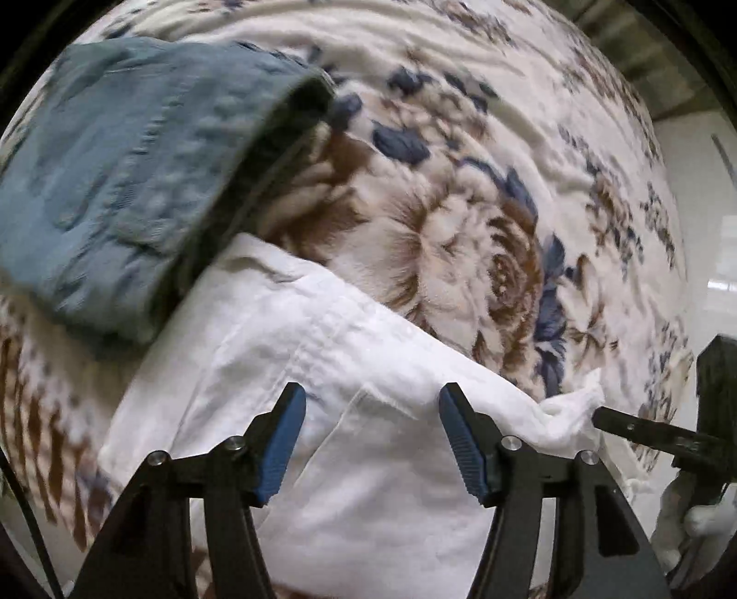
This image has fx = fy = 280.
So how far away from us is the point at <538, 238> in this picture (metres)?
0.215 m.
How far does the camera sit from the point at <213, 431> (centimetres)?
Approximately 11.7 cm.
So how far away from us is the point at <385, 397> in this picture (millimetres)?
Its depth is about 130 mm.
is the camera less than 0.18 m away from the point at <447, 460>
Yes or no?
Yes
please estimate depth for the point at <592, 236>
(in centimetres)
Roughly 24.3 cm.
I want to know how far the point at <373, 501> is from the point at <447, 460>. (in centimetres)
About 4.8 cm, straight-line.
